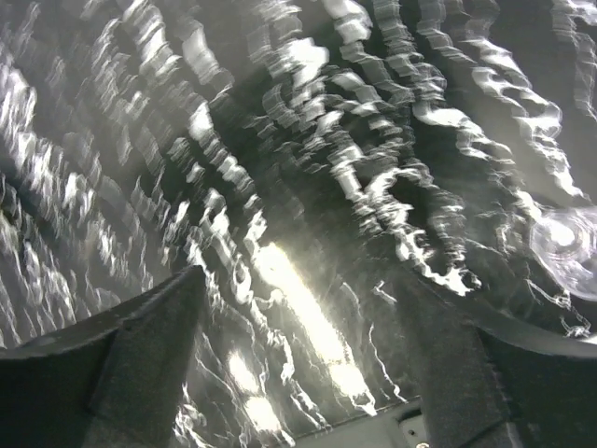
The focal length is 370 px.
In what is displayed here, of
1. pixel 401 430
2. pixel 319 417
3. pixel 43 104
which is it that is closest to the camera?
pixel 401 430

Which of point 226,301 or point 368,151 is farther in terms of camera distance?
point 226,301

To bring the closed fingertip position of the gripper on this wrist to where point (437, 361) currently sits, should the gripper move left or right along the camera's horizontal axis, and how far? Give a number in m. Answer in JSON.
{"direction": "right", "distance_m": 0.042}

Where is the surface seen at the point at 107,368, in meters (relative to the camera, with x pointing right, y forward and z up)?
(-0.041, 0.076, -0.030)

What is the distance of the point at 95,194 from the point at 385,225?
0.34 metres

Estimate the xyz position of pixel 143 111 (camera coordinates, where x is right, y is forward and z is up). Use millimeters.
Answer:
(-175, 398, 128)

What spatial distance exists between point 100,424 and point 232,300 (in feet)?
1.10

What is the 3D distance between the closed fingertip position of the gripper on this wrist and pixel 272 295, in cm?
25.0

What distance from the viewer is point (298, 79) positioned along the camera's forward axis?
0.35 m

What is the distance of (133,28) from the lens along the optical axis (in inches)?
15.23

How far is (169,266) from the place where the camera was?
0.42 m

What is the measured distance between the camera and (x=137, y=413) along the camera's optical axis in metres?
0.09

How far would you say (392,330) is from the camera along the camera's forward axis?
365mm

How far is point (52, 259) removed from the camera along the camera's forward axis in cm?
46.2

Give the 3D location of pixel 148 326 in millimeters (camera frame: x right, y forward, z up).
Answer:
(-41, 97, -26)

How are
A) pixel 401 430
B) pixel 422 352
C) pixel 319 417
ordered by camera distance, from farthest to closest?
pixel 319 417
pixel 401 430
pixel 422 352

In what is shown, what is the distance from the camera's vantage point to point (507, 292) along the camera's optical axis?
33.2cm

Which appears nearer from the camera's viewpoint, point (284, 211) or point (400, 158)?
point (400, 158)

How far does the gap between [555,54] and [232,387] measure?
45.4 centimetres

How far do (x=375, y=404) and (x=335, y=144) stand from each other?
27.1 centimetres

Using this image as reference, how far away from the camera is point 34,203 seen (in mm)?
455

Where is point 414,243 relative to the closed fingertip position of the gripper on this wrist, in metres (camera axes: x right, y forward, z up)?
(0.108, 0.197, 0.005)

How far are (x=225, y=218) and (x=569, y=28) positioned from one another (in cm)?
34.8

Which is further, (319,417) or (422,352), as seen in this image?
(319,417)

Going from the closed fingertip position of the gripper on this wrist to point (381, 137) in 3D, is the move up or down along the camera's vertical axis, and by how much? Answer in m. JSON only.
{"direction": "up", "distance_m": 0.103}

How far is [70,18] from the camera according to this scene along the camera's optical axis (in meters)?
0.40

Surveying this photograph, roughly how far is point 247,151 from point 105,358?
12.51 inches
